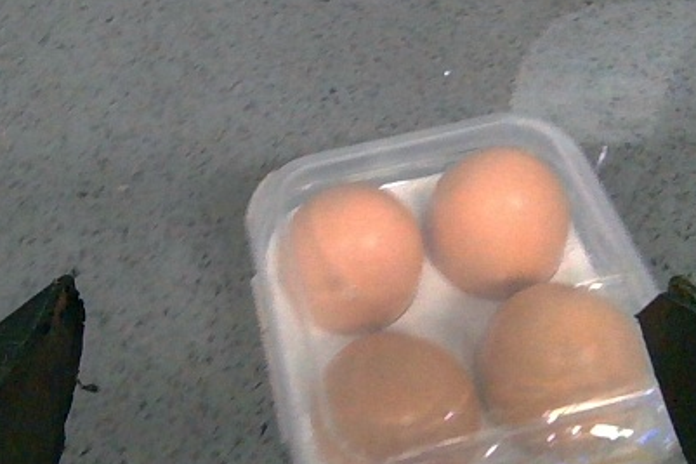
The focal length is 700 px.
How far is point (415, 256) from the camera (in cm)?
19.1
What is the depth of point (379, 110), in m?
0.289
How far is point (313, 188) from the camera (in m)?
0.198
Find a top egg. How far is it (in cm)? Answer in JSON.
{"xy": [499, 219], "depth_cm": 19.3}
